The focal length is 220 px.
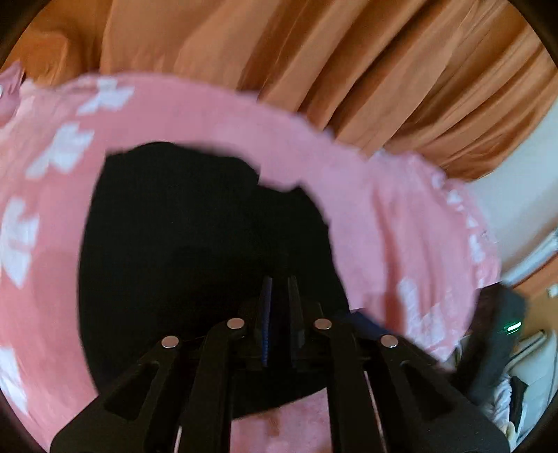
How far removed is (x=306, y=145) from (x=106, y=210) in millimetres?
360

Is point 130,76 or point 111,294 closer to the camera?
point 111,294

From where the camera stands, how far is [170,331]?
0.123 metres

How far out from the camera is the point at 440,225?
1.835 feet

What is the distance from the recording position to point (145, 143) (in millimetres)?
234

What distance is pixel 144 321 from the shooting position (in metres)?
0.120

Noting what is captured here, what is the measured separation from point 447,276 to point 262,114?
0.625 m

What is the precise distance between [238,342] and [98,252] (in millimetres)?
146

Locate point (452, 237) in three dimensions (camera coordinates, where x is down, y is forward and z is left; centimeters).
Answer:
(3.2, 57.1, -61.4)

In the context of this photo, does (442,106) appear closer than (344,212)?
No

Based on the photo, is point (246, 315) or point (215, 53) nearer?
point (246, 315)

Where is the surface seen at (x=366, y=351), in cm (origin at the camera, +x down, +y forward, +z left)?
(4.5, 6.5, -3.2)

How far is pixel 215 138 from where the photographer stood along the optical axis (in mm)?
296

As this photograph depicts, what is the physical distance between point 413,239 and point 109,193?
55.8 centimetres

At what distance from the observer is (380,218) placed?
1.240 ft

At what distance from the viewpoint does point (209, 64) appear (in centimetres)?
29.8

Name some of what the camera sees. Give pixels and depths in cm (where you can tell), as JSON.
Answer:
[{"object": "pink blanket", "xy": [401, 227], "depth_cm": 41.8}, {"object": "black garment", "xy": [195, 244]}]

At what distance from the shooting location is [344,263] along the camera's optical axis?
0.901 ft
